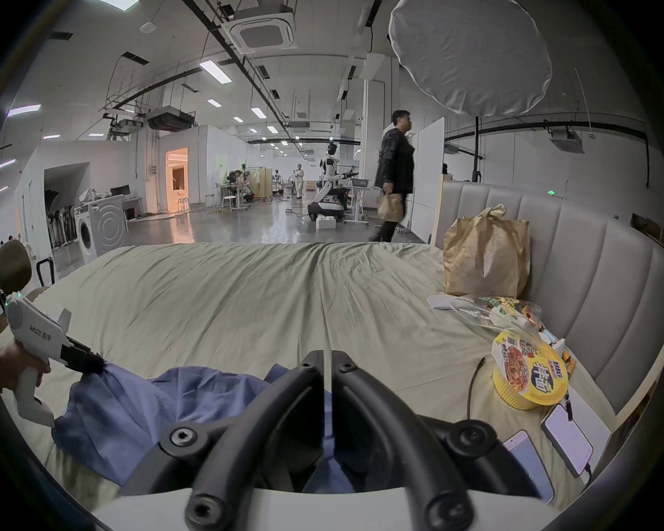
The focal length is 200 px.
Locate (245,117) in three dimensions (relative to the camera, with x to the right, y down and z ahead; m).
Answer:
(-3.055, -5.252, 5.592)

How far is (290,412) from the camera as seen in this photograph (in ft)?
0.20

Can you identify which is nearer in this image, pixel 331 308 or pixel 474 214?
pixel 331 308

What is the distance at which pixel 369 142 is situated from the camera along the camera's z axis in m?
4.91

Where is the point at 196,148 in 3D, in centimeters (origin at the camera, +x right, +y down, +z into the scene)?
(-440.2, -385.0, 498.7)

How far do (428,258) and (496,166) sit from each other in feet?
26.60

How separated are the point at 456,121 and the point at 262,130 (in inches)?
293.63

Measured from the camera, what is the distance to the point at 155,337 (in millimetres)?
299

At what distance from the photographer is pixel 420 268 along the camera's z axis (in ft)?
2.30

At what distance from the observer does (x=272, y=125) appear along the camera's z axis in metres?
6.08

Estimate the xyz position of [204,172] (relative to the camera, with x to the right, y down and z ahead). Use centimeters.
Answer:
(-411.8, -300.4, 532.8)

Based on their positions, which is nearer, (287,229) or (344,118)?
(287,229)

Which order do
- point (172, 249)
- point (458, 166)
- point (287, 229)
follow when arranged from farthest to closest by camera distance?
point (458, 166), point (287, 229), point (172, 249)

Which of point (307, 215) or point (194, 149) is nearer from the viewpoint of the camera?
point (307, 215)

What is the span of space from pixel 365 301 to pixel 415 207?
9.985 ft

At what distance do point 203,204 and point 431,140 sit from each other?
6518mm

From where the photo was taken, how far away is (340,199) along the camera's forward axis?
4.30 m

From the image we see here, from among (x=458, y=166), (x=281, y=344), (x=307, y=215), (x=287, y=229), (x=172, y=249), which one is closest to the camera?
(x=281, y=344)

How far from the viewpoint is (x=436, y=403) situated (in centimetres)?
23.8

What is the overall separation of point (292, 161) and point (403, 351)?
727.0cm

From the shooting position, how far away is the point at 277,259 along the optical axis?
0.73 meters

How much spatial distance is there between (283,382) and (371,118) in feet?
20.53

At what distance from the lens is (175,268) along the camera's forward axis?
605 millimetres
